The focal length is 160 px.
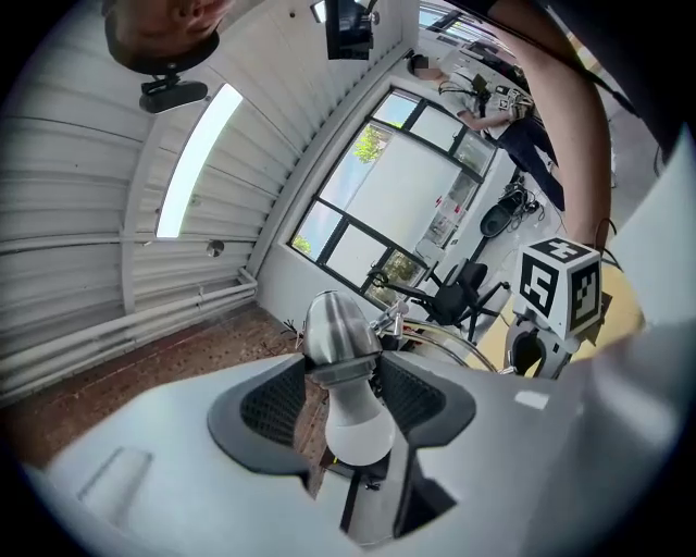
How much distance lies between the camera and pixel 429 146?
2.078m

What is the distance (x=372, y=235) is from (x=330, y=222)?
737 mm

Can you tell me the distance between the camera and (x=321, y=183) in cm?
257.4

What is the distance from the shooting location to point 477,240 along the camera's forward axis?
1.941 m

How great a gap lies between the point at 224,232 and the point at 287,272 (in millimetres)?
1132

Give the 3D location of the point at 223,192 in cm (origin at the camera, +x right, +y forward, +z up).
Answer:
(-135.1, 148.7, 94.7)

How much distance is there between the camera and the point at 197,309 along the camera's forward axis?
1562mm

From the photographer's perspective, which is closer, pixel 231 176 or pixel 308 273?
pixel 231 176

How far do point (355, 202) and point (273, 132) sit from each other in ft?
5.040

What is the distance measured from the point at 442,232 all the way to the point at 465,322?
4.516 ft

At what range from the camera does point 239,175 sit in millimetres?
1534

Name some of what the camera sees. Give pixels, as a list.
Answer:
- white bulb (358,419)

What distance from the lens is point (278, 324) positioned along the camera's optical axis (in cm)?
268.6

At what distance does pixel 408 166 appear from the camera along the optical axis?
223.6cm

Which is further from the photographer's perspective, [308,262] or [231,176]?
[308,262]

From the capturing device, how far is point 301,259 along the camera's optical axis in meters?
2.552

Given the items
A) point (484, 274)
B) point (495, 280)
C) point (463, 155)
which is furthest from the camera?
point (463, 155)

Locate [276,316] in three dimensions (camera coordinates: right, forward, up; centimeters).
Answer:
(-120.0, 278.4, -72.0)
